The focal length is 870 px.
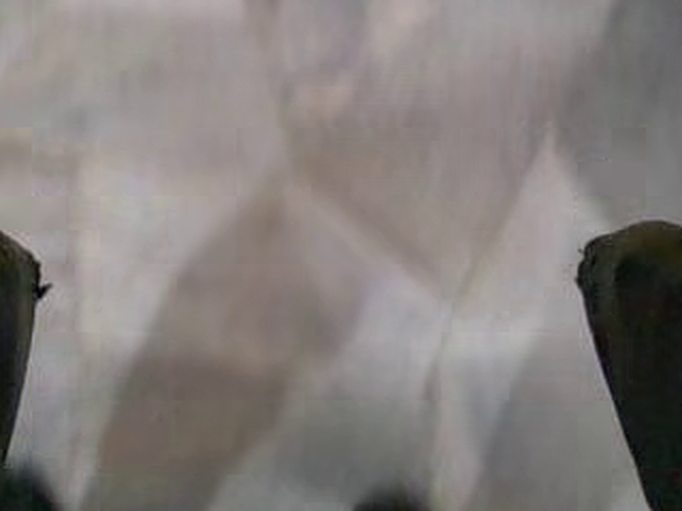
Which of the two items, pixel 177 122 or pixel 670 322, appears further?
pixel 177 122

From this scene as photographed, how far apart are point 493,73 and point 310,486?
1.070 feet

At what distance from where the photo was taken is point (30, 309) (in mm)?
104

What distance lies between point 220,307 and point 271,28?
214 millimetres

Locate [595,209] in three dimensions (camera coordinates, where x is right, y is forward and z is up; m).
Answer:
(0.180, 0.619, 0.033)

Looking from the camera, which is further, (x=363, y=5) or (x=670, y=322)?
(x=363, y=5)

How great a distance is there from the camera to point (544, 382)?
61.5 cm

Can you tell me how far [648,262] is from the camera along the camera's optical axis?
0.091m

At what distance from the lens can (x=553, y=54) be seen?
0.629 metres

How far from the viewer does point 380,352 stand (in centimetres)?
62.5

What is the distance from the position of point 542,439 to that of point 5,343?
56.3 cm

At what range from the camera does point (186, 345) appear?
634mm

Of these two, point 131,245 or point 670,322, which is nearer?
point 670,322

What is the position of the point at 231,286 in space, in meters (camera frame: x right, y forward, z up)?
(-0.081, 0.635, -0.023)

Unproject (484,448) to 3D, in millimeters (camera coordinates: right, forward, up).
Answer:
(100, 615, -135)

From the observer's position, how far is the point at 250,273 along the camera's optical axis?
0.635 meters

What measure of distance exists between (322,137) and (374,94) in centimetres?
4.9

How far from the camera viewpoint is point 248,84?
25.35 inches

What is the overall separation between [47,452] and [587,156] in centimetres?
44.7

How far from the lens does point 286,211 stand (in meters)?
0.636
